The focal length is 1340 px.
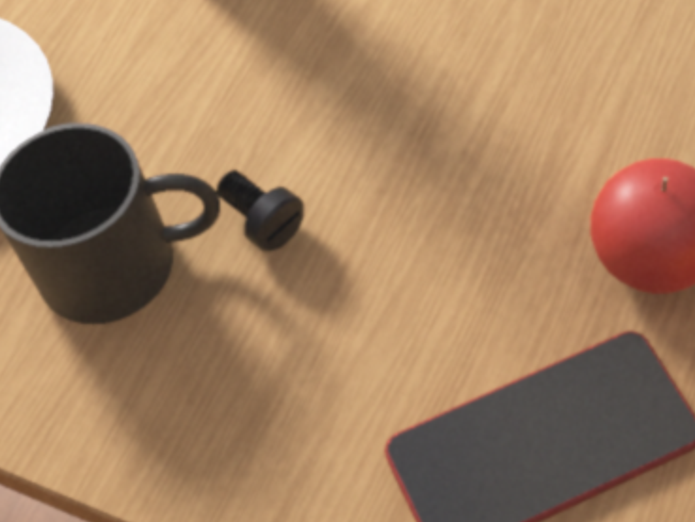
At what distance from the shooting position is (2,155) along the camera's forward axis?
33.10 inches

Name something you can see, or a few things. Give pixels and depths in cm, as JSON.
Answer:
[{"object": "phone", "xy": [541, 445], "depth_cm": 69.9}, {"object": "mug", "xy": [76, 200], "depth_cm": 80.8}, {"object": "bolt", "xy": [262, 210], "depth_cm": 76.5}]

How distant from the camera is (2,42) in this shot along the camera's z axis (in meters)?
0.888

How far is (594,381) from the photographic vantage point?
0.715 metres

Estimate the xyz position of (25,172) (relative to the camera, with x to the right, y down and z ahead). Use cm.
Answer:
(-18.1, -5.0, 76.4)

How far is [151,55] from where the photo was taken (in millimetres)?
888

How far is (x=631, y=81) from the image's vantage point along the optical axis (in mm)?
831

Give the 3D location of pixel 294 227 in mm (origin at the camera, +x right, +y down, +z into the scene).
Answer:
(-31, -20, 790)

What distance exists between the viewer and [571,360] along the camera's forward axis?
72.3cm

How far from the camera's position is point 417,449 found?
0.707 m

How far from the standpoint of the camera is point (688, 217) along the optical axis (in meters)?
0.696
